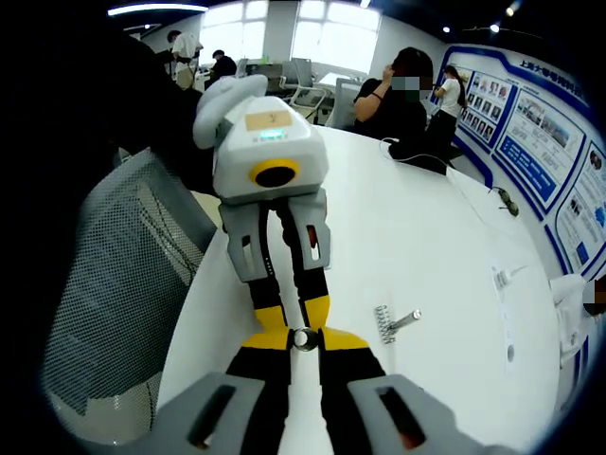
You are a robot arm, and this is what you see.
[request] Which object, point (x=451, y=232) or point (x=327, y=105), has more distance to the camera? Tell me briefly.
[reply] Farther: point (x=327, y=105)
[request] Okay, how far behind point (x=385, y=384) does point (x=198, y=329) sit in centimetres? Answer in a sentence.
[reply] That's about 14.4 cm.
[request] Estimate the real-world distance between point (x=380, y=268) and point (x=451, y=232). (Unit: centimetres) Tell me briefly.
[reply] Around 23.6 cm.
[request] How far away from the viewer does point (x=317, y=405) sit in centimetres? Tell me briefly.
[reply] Maybe 15.7 cm.
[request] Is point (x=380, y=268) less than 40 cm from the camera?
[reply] yes
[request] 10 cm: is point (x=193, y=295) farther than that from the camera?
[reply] yes
